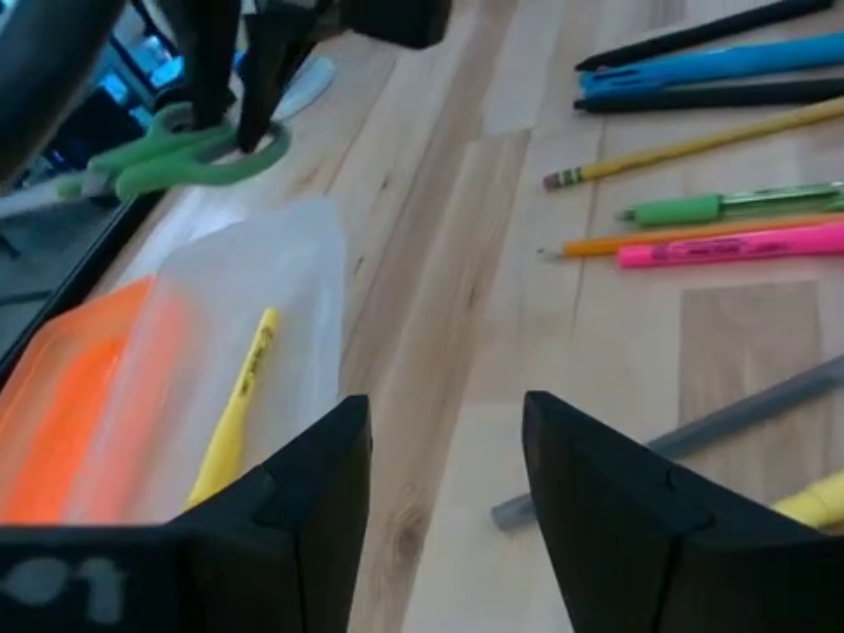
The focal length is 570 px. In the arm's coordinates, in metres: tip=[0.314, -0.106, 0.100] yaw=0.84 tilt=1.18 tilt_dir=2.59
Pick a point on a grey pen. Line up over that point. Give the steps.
Grey pen: at (713, 428)
Going straight down, the gripper lands at: (572, 608)
Error right in the image ≈ 0.061 m
Error up in the image ≈ 0.048 m
Image right, in the arm's axes = (cos(yaw), sin(yaw)) = (cos(0.84), sin(0.84)) = (0.667, 0.745)
Image up, in the arm's axes = (-sin(yaw), cos(yaw)) = (-0.745, 0.667)
Move = error right × image right + error up × image up = 0.061 × (0.667, 0.745) + 0.048 × (-0.745, 0.667) = (0.005, 0.077) m
Goal = tip + move = (0.314, -0.106) + (0.005, 0.077) = (0.319, -0.029) m
Length of the move = √(0.005² + 0.077²) = 0.077 m
Lined up before the move (within 0.02 m)? 0.077 ≥ 0.02, so no
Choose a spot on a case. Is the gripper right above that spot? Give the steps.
Case: at (201, 380)
Going straight down, the gripper lands at: (572, 608)
Error right in the image ≈ -0.188 m
Error up in the image ≈ 0.153 m
Image right, in the arm's axes = (cos(yaw), sin(yaw)) = (cos(0.84), sin(0.84)) = (0.667, 0.745)
Image up, in the arm's axes = (-sin(yaw), cos(yaw)) = (-0.745, 0.667)
Move = error right × image right + error up × image up = -0.188 × (0.667, 0.745) + 0.153 × (-0.745, 0.667) = (-0.239, -0.038) m
Goal = tip + move = (0.314, -0.106) + (-0.239, -0.038) = (0.075, -0.144) m
Length of the move = √((-0.239)² + (-0.038)²) = 0.242 m
Lined up (within 0.02 m)? 0.242 ≥ 0.02, so no
